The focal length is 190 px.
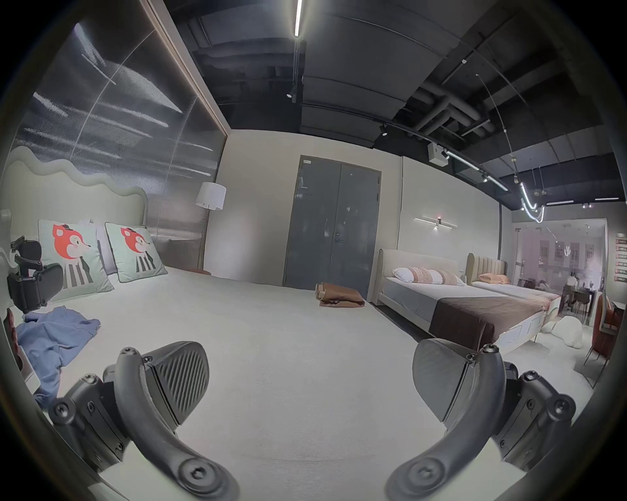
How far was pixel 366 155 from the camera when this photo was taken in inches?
116.65

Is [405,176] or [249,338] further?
[405,176]

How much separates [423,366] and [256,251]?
114.94 inches

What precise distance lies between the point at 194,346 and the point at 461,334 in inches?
68.79

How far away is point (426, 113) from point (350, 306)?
3.680 metres

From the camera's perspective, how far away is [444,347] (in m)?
0.074

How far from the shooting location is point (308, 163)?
9.456 feet

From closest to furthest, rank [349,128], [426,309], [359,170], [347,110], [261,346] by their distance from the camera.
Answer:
[261,346]
[426,309]
[347,110]
[349,128]
[359,170]

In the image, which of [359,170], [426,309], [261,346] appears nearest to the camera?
[261,346]

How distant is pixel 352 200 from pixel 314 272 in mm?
1340

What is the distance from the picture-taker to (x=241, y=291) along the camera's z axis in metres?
1.057

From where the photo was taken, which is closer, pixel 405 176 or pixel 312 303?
pixel 312 303

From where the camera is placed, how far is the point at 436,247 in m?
3.139

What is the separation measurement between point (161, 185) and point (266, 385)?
83.64 inches

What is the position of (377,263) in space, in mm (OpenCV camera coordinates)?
(1085, 207, 3027)

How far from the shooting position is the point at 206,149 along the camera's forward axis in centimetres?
220.7

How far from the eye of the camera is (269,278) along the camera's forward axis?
2883 millimetres

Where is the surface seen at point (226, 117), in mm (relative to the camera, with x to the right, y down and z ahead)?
(-1676, -2570, 2697)

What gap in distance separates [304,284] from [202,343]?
254.5 cm

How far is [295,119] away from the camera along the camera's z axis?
9.206ft

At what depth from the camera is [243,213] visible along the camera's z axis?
2.797 meters

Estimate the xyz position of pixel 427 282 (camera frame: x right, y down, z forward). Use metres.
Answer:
(1.735, 0.475, 2.476)

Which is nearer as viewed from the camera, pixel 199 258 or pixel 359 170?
pixel 199 258
